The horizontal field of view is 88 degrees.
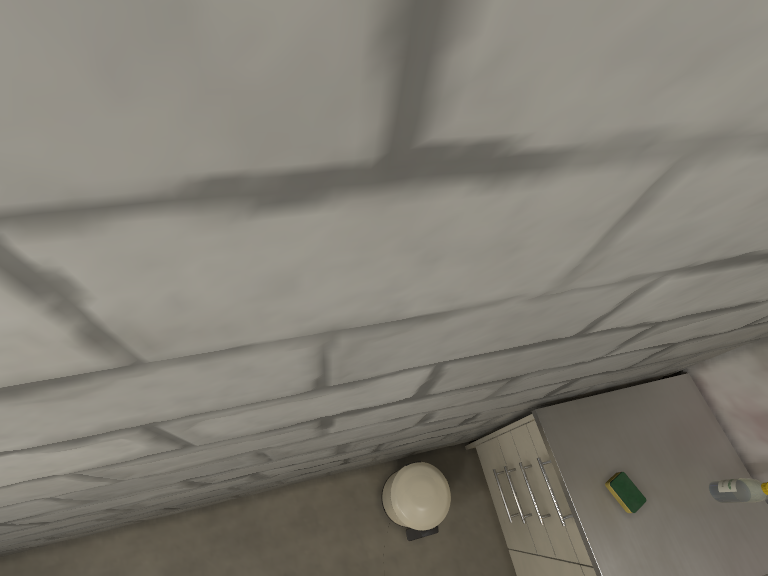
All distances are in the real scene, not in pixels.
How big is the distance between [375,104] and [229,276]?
15.2cm

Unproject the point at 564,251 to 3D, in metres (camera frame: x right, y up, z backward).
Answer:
(0.160, 0.032, -0.351)

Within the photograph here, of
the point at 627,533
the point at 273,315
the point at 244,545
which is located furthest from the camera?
the point at 244,545

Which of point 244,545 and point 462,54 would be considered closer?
point 462,54

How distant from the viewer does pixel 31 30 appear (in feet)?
0.406

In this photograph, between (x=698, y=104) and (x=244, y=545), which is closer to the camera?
(x=698, y=104)

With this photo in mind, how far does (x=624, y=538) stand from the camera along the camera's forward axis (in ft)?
3.731

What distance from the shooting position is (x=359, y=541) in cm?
182.8

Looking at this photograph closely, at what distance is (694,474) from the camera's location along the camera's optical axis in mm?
1249

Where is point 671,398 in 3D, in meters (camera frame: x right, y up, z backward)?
(0.990, -0.381, -1.367)

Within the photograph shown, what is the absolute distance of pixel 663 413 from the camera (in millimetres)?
1337

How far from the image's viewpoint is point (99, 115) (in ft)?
0.498

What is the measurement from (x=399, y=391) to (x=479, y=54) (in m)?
0.588

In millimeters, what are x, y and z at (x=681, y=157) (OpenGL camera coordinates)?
(204, 89, -272)

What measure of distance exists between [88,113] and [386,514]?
2070 mm

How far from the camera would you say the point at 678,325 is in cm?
72.8

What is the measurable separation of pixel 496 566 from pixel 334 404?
67.96 inches

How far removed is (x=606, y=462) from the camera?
4.054 ft

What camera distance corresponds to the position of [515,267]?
0.356 m

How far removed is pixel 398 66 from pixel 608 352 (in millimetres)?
819

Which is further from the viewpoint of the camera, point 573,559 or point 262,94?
point 573,559

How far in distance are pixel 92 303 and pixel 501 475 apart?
1794mm

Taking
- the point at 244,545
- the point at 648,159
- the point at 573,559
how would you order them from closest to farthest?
the point at 648,159, the point at 573,559, the point at 244,545
